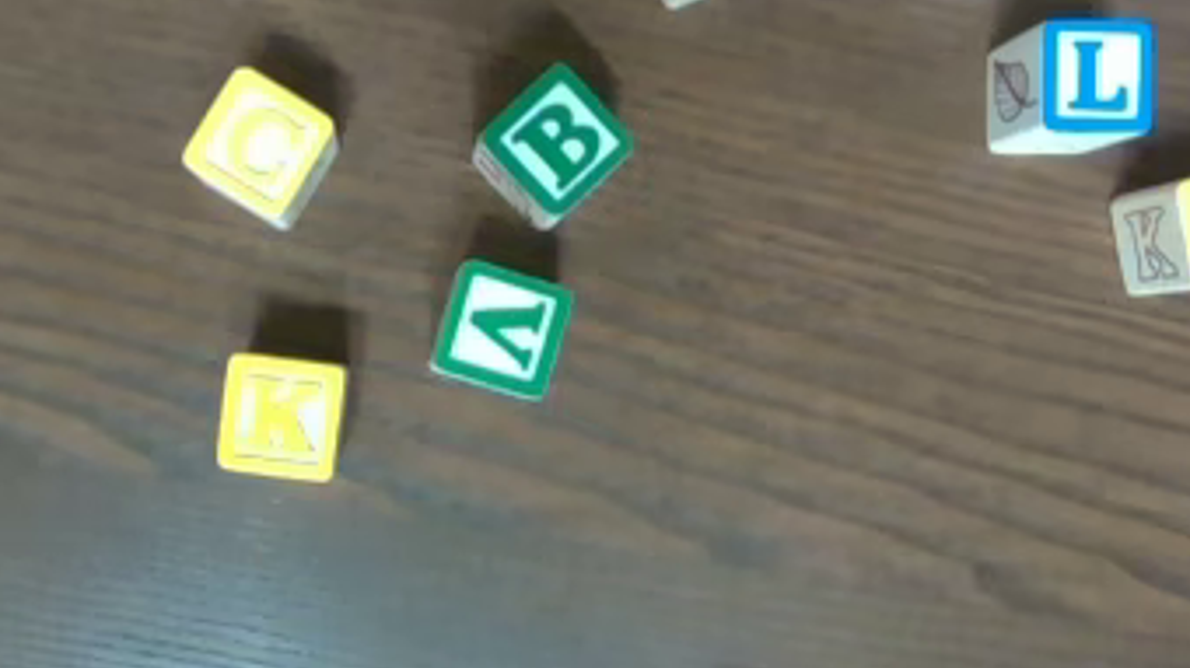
Question: How far should the jaws open to grab the yellow-topped cube at (264,145)?
Answer: 3.4 centimetres.

Question: i need the depth for the yellow-topped cube at (264,145)
Answer: 29.3 centimetres.

